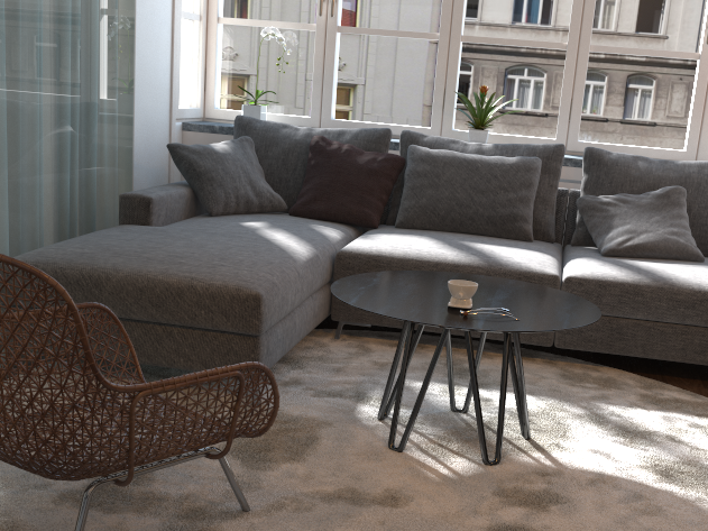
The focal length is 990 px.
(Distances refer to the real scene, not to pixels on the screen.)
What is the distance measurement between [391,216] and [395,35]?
1.17 meters

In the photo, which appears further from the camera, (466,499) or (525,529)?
(466,499)

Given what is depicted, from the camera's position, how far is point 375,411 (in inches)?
133

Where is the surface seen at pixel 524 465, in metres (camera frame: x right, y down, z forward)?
(0.52, 0.61, 2.97)

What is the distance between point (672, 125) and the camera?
55705 mm

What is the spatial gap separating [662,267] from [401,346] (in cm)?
158

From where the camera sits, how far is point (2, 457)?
7.24ft

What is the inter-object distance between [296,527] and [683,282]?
2.23 meters

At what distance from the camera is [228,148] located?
4.92 m

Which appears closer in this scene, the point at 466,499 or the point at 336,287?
the point at 466,499

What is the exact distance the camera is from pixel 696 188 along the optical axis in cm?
469

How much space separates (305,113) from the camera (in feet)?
208

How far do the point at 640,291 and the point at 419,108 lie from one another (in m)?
57.8

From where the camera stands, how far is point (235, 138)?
519 cm

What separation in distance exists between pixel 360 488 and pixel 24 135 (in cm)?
212

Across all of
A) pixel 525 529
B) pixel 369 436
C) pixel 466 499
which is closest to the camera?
pixel 525 529

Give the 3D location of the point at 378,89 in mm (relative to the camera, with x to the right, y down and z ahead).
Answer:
(1536, -10710, 61779)

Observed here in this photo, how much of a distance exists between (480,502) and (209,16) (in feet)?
12.7

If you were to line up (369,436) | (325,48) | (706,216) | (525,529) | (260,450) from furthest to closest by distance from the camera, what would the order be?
1. (325,48)
2. (706,216)
3. (369,436)
4. (260,450)
5. (525,529)

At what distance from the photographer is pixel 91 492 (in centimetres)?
218

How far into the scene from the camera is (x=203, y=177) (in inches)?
186

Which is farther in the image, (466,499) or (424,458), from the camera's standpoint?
(424,458)

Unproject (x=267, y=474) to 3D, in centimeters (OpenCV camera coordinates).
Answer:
(-24, 59, 276)
